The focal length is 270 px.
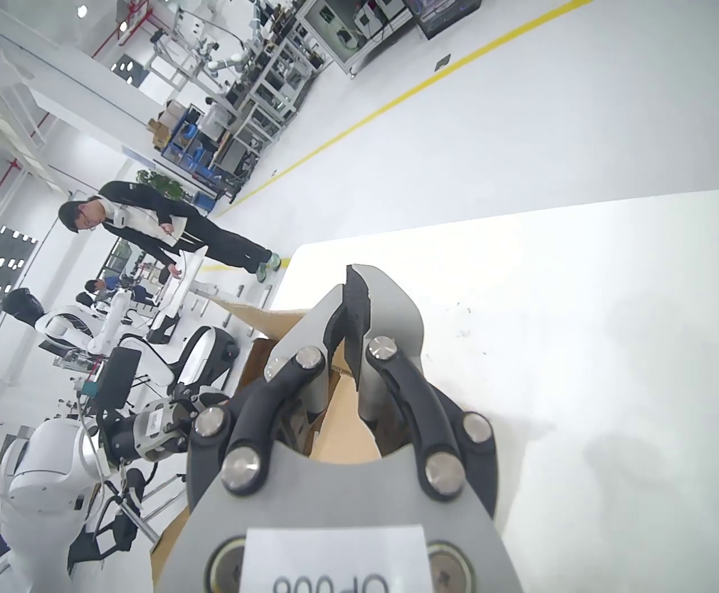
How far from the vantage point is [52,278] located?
547.5cm

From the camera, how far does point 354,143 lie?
2396 mm

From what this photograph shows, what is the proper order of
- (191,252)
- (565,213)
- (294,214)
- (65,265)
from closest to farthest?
(565,213), (191,252), (294,214), (65,265)

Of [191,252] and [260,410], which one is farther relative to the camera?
[191,252]

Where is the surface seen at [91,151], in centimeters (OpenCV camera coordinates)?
(-598.1, -313.4, 587.6)

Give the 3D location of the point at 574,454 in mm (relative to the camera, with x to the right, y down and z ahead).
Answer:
(221, 165, 243)

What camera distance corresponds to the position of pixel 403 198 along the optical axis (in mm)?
1619

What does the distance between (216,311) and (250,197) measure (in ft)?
6.574

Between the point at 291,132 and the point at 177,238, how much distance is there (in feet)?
9.737

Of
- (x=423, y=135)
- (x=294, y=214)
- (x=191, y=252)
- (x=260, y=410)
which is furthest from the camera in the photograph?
(x=294, y=214)

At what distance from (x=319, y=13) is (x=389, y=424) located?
3928 millimetres

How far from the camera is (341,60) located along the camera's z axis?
9.820 ft

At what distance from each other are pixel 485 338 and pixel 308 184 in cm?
272.1

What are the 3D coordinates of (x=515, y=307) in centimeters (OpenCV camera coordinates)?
(21.4, 2.8, 34.0)

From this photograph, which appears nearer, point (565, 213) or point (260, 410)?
point (260, 410)

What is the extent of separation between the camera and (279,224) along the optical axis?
2.892 metres

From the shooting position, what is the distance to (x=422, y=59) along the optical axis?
2.126 meters

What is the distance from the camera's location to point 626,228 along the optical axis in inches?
10.99

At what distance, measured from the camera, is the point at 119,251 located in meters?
5.906

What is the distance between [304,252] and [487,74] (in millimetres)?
1634

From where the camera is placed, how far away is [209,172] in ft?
17.657

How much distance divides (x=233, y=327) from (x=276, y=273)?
70.4 centimetres

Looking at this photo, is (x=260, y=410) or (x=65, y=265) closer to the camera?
(x=260, y=410)
